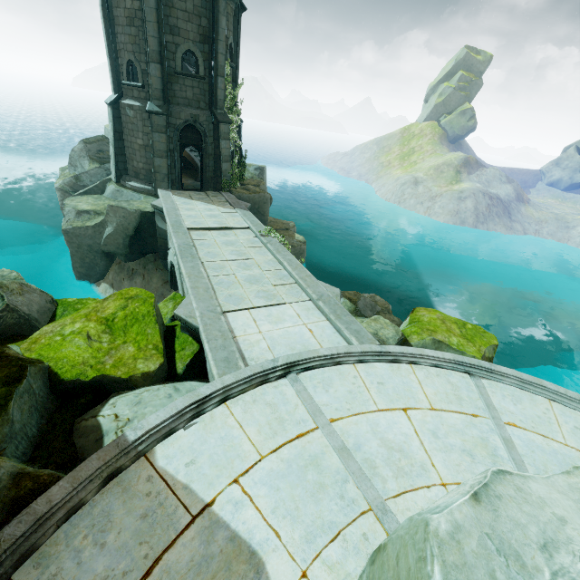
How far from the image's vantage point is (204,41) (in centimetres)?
1455

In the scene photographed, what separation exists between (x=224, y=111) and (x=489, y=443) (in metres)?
18.8

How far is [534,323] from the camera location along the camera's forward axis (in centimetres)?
2972

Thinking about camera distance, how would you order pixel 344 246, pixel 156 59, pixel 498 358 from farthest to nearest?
pixel 344 246, pixel 498 358, pixel 156 59

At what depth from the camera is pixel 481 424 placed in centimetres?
592

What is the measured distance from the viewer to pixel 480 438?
18.5 feet

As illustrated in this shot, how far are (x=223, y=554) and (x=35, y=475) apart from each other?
9.36 feet

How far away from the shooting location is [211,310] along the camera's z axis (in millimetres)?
7617

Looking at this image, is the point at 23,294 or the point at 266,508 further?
the point at 23,294

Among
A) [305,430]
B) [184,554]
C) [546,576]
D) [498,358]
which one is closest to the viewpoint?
[546,576]

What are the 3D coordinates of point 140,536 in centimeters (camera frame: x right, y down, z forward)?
(-191, 313, 369)

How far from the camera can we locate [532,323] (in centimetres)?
2980

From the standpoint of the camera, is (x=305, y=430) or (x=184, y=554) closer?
(x=184, y=554)

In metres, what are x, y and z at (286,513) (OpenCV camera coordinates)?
(-0.05, 3.18, 4.12)

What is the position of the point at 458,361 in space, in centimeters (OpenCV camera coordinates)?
(421, 178, 726)

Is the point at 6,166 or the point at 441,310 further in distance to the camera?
the point at 6,166

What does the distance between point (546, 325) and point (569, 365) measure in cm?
773

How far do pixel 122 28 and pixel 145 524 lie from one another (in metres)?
19.7

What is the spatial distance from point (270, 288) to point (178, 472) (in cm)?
578

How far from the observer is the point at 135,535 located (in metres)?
3.69

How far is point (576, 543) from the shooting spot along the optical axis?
0.92 m

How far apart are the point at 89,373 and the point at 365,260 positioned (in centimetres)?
3622

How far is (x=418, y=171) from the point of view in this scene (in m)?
48.4
